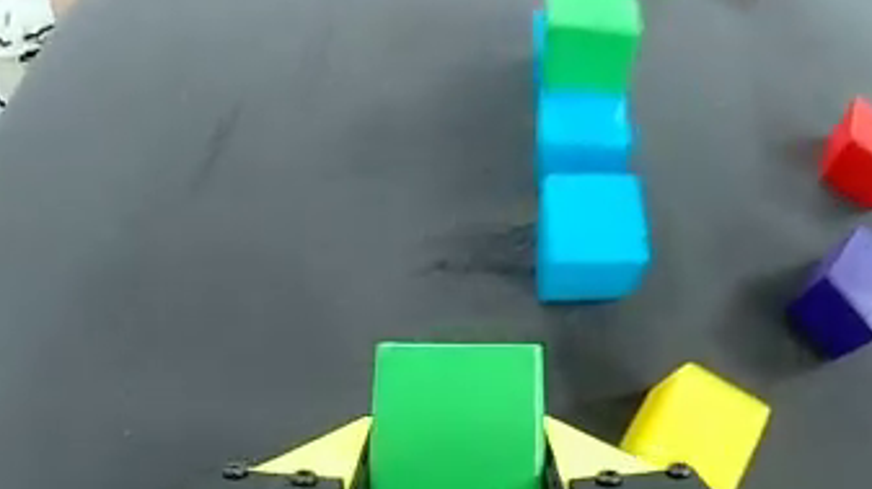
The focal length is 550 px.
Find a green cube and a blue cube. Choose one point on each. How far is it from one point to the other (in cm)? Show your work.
Green cube: at (456, 451), depth ≈ 8.8 cm
Blue cube: at (593, 221), depth ≈ 16.2 cm
Difference in the image plane ≈ 5.7 cm
Depth difference = 16.2 - 8.8 = 7.4 cm
Distance = sqrt(difference in the image plane^2 + depth difference^2) = sqrt(5.7^2 + 7.4^2) = 9.3 cm
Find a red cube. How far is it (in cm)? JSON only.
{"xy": [870, 148], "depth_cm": 17.1}
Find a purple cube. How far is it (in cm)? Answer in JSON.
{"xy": [847, 309], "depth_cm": 14.5}
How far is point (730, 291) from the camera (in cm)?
17.9
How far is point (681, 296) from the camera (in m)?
0.180
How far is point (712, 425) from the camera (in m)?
0.129
